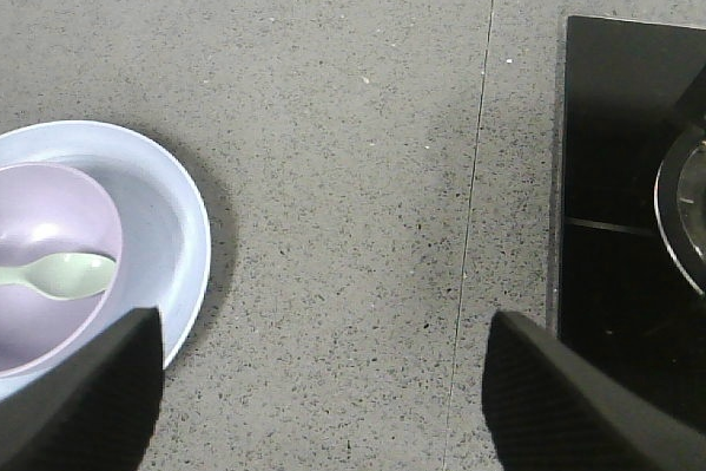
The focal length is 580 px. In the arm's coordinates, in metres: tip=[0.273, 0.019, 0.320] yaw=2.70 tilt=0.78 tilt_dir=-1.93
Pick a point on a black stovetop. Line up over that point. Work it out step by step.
Black stovetop: at (629, 189)
Where the gripper would land: (353, 423)
Error right in the picture ≈ 0.192 m
Error up in the picture ≈ 0.153 m
Picture right, in the arm's axes = (cos(yaw), sin(yaw)) = (cos(2.70), sin(2.70)) = (-0.904, 0.427)
Picture up, in the arm's axes = (-sin(yaw), cos(yaw)) = (-0.427, -0.904)
Move = error right × picture right + error up × picture up = 0.192 × (-0.904, 0.427) + 0.153 × (-0.427, -0.904) = (-0.239, -0.056) m
Goal = tip + move = (0.273, 0.019) + (-0.239, -0.056) = (0.034, -0.037) m
Distance to move = √((-0.239)² + (-0.056)²) = 0.245 m
Already lined up (within 0.02 m)? 0.245 ≥ 0.02, so no
